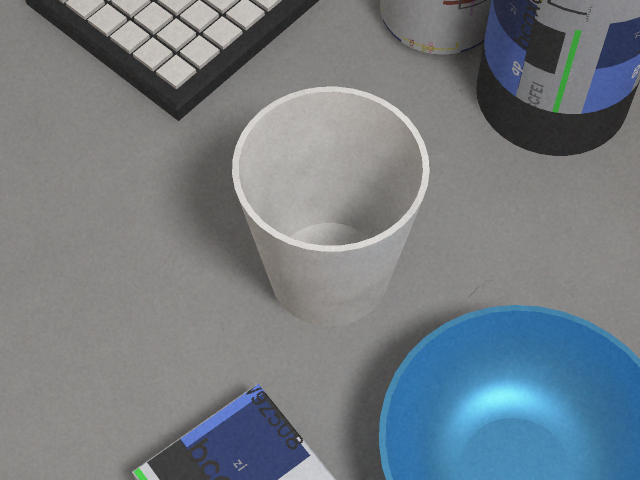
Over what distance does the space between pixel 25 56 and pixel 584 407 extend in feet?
1.238

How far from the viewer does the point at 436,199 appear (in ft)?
2.137

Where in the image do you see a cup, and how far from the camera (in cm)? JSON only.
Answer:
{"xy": [330, 197], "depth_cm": 62.2}

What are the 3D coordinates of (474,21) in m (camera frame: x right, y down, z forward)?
(0.088, -0.124, 0.674)

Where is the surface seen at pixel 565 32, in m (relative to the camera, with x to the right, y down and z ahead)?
(0.119, -0.101, 0.577)

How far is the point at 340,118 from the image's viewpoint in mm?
574

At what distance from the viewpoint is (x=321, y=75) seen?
69.4 cm

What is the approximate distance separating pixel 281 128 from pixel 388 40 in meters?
0.163

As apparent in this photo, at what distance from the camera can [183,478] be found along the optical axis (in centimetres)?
54.7

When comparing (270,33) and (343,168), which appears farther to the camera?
(270,33)

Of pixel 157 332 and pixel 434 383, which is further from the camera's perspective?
pixel 157 332

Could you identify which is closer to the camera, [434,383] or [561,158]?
[434,383]

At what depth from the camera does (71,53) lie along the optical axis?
0.702 m

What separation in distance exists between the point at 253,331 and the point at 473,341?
114mm

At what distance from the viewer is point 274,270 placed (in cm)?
56.8

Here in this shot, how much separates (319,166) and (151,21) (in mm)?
161

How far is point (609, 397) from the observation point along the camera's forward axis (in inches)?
22.48

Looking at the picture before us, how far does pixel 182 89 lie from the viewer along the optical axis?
2.203 feet
